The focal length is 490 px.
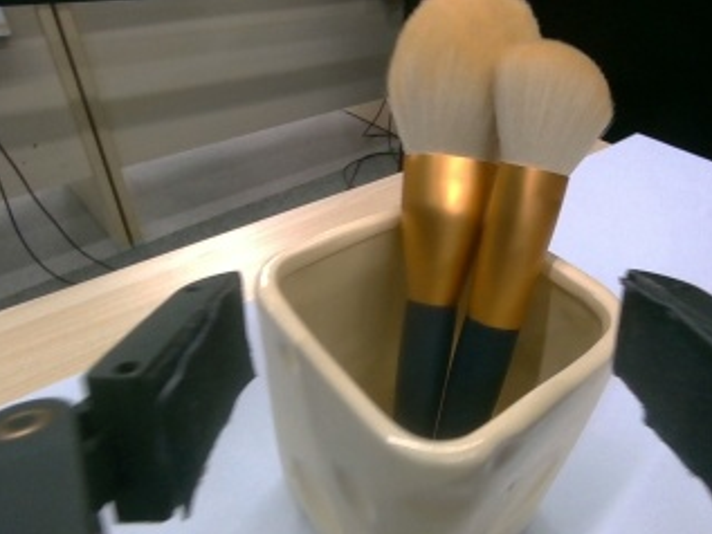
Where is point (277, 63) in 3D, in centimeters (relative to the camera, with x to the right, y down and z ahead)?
(-22.5, -58.7, 141.9)

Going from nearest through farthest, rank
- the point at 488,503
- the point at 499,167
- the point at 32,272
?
the point at 488,503 < the point at 499,167 < the point at 32,272

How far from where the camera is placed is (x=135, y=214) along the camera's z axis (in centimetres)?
140.3

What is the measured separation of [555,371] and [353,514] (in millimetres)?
75

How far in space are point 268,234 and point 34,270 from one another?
46.73 inches

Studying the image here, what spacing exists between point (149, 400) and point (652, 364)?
79mm

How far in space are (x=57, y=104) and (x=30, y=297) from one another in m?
0.464

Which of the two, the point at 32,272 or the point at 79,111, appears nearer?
the point at 79,111

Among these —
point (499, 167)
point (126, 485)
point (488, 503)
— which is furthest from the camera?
point (499, 167)

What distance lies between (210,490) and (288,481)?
0.039m

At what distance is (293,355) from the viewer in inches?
4.72

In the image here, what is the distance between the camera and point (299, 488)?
6.61 inches

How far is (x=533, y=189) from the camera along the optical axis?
128 millimetres

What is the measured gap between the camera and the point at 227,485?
199 mm

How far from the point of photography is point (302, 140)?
1825mm

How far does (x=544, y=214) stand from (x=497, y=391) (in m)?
0.057

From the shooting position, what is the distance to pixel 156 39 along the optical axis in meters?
1.191

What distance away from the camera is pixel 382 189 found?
0.435 m

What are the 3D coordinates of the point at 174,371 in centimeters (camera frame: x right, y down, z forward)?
(-2.5, 1.5, 6.9)

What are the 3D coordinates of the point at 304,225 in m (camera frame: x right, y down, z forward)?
(-0.040, -0.033, 0.388)

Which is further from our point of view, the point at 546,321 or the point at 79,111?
the point at 79,111

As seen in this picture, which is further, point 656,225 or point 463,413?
point 656,225

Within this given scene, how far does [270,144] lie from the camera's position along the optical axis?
5.745ft
